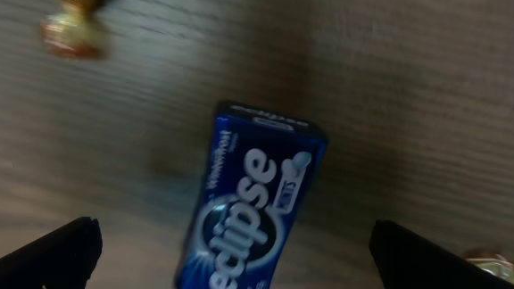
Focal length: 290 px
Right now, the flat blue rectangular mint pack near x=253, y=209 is 0.7 centimeters from the gripper tips.
